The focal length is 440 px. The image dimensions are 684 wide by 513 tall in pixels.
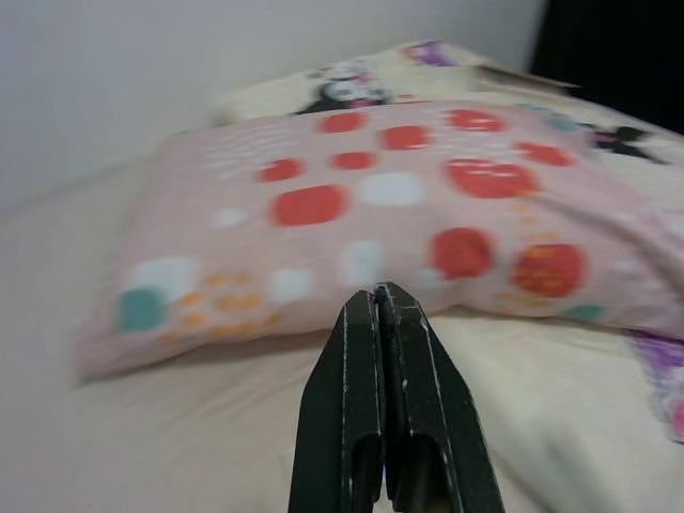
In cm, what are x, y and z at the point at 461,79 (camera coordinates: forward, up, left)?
(90.8, 36.4, -23.8)

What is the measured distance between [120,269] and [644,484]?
1.647 feet

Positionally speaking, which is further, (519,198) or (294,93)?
(294,93)

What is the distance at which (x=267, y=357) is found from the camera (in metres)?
0.464

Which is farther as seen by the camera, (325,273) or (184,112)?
(184,112)

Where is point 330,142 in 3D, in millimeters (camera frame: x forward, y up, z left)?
(495, 127, 18)

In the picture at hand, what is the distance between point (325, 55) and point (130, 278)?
2.379 feet

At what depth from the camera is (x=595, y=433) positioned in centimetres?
37.7

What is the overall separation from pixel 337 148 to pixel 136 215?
0.761 ft

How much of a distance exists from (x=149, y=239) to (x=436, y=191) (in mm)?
287

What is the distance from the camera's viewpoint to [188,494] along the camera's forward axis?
0.379 meters

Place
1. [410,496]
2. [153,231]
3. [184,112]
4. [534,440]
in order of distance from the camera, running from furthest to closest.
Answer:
[184,112]
[153,231]
[534,440]
[410,496]

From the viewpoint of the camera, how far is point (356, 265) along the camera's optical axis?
1.314ft

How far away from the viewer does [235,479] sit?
38.7 centimetres

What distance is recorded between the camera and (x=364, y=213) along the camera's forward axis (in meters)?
0.415

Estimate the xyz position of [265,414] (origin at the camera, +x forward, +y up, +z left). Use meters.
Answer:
(0.424, -0.155, 0.079)

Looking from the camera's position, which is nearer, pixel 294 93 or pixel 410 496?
pixel 410 496

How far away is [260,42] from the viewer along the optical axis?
0.847 meters

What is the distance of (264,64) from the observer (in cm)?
87.7

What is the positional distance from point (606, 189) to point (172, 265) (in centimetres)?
43.2

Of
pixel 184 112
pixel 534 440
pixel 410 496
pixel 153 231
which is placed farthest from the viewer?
pixel 184 112

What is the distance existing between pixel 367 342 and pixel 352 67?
36.58 inches

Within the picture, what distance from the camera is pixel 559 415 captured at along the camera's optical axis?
38.3 centimetres
